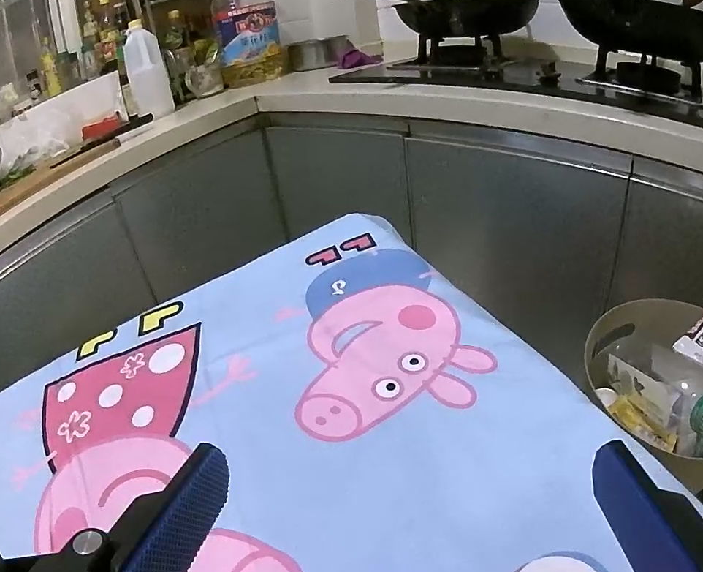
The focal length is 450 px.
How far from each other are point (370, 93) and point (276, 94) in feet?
0.818

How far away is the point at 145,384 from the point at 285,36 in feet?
3.776

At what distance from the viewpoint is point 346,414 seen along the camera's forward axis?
0.332 m

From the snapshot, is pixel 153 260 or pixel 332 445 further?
pixel 153 260

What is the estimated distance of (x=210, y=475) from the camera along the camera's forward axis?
0.103 meters

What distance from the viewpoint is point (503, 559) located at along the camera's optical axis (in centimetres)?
22.4

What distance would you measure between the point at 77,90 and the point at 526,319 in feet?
4.204

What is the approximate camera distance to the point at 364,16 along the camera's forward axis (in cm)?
115.5

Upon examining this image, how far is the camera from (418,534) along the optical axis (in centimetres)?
24.9

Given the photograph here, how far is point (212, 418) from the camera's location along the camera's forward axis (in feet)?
1.143

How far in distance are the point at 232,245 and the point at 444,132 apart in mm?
544

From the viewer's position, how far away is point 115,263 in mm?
782

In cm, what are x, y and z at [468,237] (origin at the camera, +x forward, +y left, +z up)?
(74.2, -19.8, 8.4)

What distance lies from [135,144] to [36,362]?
0.442 meters

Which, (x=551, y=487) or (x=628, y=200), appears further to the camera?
(x=628, y=200)

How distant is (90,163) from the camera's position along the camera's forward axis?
726 millimetres

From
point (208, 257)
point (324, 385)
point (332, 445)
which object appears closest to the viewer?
point (332, 445)

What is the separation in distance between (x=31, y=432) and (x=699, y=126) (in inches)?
34.59

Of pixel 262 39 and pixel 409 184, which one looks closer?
pixel 409 184

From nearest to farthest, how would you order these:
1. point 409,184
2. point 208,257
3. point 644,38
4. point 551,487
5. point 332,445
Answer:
1. point 551,487
2. point 332,445
3. point 644,38
4. point 409,184
5. point 208,257

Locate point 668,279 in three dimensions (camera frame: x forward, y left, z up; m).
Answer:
(0.523, -0.447, 0.016)

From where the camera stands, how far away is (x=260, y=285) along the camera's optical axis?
482mm

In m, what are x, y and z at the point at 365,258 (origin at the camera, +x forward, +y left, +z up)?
(0.484, -0.014, 0.029)
